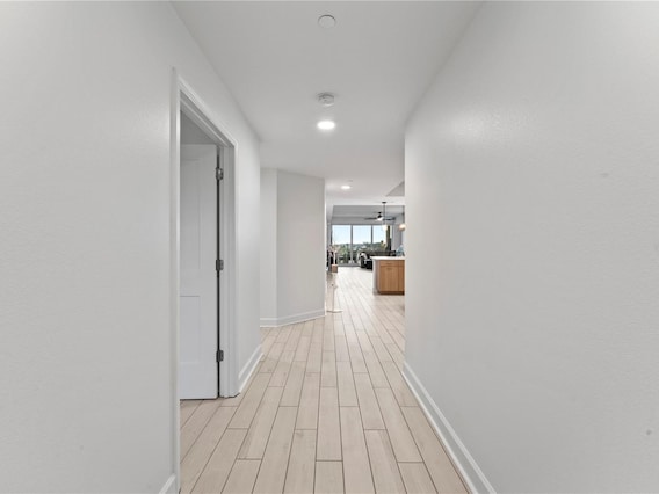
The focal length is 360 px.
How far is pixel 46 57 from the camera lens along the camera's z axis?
930mm

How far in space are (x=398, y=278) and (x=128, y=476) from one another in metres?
7.99

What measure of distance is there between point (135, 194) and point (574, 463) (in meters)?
1.71

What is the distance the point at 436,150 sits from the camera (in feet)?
7.84

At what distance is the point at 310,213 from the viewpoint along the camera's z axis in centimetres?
576

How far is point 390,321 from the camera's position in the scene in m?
5.71

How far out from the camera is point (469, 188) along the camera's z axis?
1.84 m

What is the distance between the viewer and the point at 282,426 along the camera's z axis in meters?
2.39

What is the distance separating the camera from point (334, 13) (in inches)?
67.9

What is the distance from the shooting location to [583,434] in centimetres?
103

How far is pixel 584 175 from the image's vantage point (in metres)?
1.02

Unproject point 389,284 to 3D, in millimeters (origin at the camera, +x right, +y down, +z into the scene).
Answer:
(1479, 937, 8919)

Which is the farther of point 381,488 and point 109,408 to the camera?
point 381,488

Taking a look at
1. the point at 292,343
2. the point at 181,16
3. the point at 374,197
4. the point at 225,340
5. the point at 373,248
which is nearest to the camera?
the point at 181,16

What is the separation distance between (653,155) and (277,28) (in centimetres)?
171

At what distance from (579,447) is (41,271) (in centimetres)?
155

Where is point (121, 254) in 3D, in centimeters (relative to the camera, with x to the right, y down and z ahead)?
(-74, 3, 127)

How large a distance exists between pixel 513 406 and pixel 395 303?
622 cm

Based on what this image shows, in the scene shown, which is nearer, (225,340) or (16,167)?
(16,167)

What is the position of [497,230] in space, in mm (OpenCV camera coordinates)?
(719, -72, 1550)

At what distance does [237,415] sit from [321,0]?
2568 mm

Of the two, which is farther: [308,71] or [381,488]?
[308,71]

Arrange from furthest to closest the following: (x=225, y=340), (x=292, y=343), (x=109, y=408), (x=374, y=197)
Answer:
(x=374, y=197), (x=292, y=343), (x=225, y=340), (x=109, y=408)
